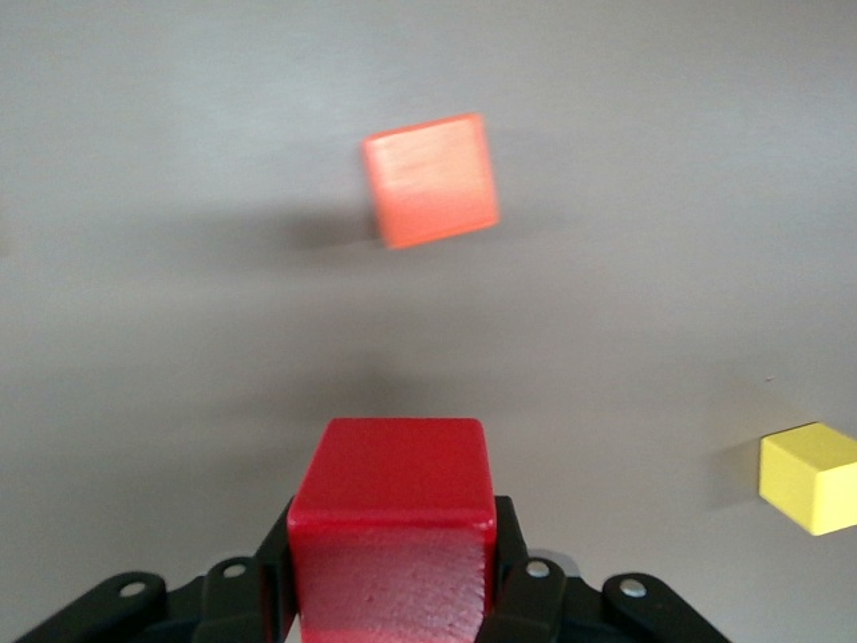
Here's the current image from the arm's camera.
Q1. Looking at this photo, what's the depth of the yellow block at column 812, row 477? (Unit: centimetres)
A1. Close to 32.8 centimetres.

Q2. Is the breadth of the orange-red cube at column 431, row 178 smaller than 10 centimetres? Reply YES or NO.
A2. YES

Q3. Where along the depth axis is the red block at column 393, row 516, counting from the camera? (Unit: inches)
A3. I'd estimate 4.8 inches.

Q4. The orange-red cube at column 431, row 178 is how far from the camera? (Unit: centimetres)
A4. About 23.1 centimetres from the camera.

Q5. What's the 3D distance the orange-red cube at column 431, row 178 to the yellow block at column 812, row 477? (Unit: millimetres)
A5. Around 307 millimetres.

